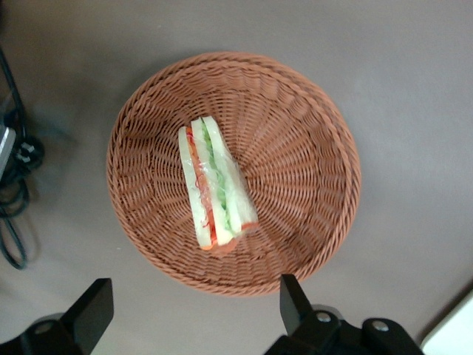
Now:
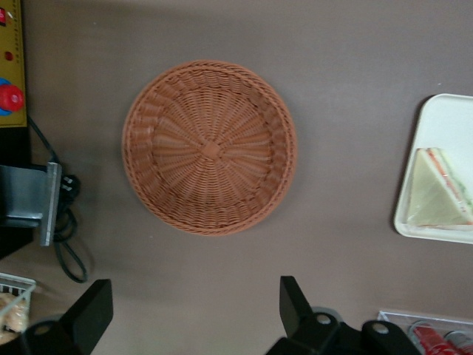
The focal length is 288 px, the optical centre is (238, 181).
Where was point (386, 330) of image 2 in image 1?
on the gripper
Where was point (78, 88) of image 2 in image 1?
[76, 24]
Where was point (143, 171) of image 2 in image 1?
[129, 175]
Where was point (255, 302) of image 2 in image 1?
out of view
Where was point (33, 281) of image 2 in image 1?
out of view
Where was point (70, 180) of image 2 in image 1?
[31, 148]
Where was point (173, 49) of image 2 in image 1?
[229, 19]
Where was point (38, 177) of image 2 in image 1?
out of view
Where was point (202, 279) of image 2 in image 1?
[164, 315]
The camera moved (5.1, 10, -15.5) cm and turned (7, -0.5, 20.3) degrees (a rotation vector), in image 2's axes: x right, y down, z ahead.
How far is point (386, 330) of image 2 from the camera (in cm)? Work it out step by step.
Match in image 1: it moves with the camera, so can't triangulate
Depth by eye ≈ 9.5 cm
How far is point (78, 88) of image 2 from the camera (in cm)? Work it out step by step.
Match in image 1: (76, 24)
Lens distortion: small
Without the rotation = (76, 24) rotated by (-7, 0.5, -20.3) degrees = (50, 128)
Parallax in y = 128 − 88 = 40 px
Pixels from centre = 128 − 181 = -53 px
Depth = (focal length × move down − pixels from centre × move ahead) / parallax = (288 × 10 − (-53) × (-15.5)) / 40 = (2880 − 821.5) / 40 = 2058.5 / 40 = 51.5 cm
